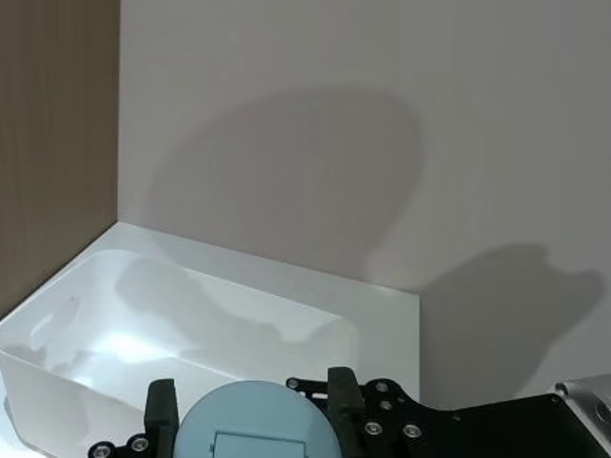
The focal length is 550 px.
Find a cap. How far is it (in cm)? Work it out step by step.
Pixel: (256, 454)
Opposite edges: (173, 456), (337, 441)
Size in pixels = √((337 - 173)² + (456 - 441)²) = 165 px
Actual size ≈ 5.0 cm
Depth = focal length · actual size / size in pixels = 550 · 5.0 / 165 = 16.7 cm
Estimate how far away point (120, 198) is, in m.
0.886
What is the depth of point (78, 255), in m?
0.799
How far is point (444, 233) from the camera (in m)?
0.740
